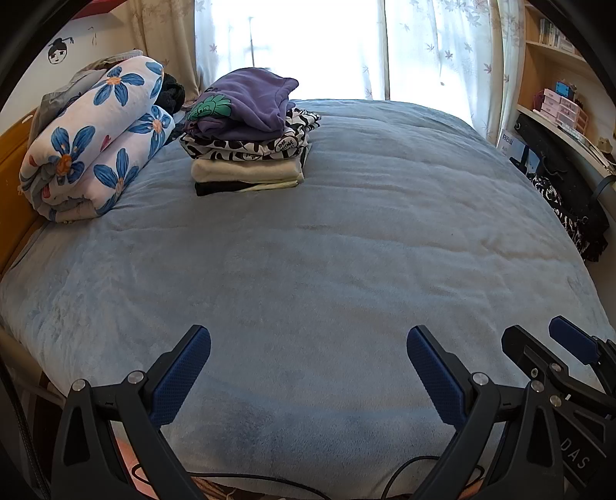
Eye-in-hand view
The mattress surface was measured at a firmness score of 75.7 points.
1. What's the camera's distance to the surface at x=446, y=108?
40.4 inches.
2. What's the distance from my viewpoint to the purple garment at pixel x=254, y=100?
18.8 inches.
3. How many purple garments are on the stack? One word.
One
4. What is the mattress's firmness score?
75.7 points
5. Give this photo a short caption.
Folded laundry on a bed
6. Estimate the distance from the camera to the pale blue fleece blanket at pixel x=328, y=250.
15.2 inches.
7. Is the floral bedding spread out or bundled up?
The floral bedding is bundled up.
